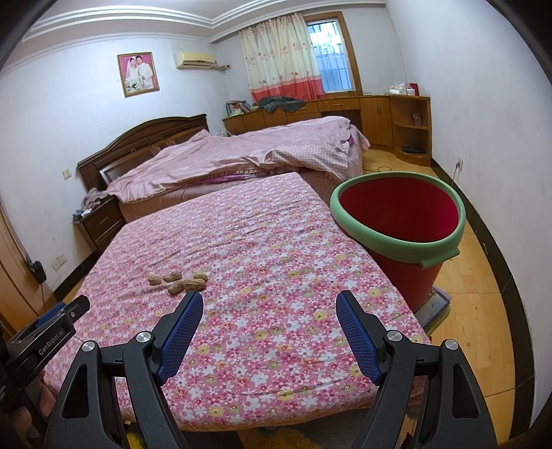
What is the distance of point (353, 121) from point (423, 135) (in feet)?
3.619

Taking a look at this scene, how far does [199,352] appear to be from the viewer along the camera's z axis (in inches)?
7.23

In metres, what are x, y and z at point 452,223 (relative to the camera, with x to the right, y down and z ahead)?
(0.322, -0.022, 0.278)

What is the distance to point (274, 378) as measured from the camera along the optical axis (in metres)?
0.151

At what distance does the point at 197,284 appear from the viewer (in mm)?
260

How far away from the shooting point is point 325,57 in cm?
250.1

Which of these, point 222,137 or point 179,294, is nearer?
point 179,294

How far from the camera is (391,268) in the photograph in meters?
0.266

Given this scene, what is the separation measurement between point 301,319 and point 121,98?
278.3cm

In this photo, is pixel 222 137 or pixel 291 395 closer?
pixel 291 395

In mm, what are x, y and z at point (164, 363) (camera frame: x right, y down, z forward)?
(-40, 47, 62)

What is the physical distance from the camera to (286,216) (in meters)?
0.371

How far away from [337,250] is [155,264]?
1.001ft

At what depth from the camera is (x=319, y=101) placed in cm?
260.3

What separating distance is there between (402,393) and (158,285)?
0.320 m

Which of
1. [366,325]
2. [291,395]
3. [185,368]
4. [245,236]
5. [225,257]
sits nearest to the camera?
[366,325]

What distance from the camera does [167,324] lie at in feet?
0.260
